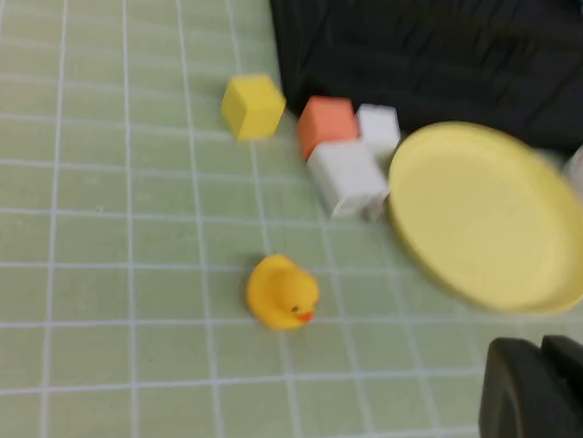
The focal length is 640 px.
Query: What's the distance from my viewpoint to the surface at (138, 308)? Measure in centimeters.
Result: 42.1 centimeters.
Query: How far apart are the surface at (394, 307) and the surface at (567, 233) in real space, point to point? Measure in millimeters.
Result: 202 millimeters.
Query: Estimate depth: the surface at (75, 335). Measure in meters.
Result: 0.398 meters.
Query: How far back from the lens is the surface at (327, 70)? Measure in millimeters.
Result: 597 millimeters.
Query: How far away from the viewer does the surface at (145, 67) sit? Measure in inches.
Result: 22.0 inches.
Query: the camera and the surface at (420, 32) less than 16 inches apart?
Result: No.
